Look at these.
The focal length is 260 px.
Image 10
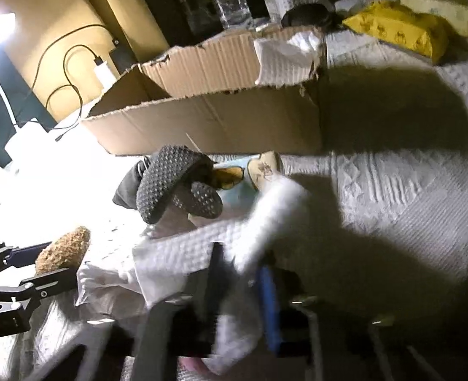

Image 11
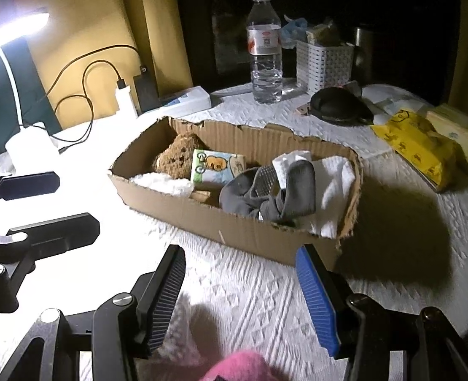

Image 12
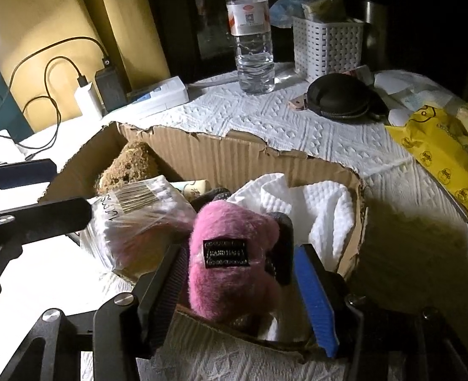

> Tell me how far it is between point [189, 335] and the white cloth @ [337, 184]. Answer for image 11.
0.198 meters
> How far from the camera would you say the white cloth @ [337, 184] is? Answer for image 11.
0.250 meters
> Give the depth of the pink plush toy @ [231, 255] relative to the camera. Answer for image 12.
0.137 meters
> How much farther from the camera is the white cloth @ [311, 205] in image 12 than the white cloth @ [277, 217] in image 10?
0.058 meters
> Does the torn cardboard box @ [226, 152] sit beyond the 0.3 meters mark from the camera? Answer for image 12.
no
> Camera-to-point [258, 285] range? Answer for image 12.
0.133 meters
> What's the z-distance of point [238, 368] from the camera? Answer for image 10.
0.117 meters
